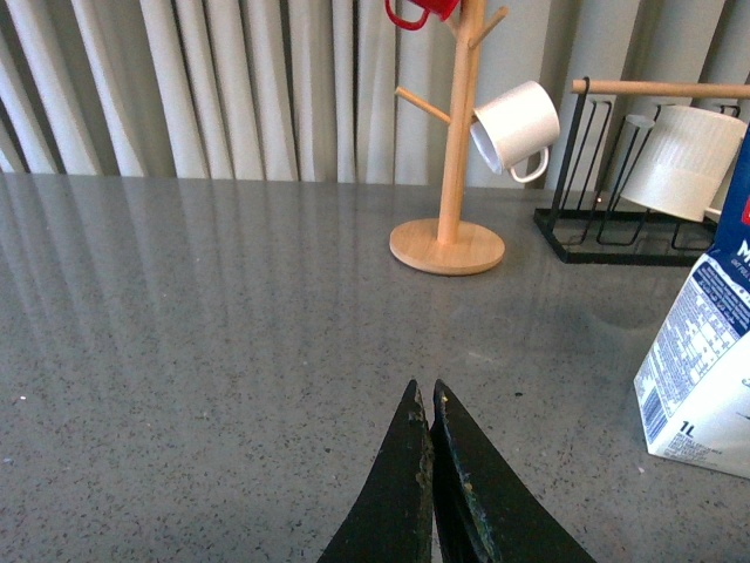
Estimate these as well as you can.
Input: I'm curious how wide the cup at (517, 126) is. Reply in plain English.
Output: Maybe 8.3 centimetres.
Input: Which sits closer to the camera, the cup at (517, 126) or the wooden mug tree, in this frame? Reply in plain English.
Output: The cup, by the look of it.
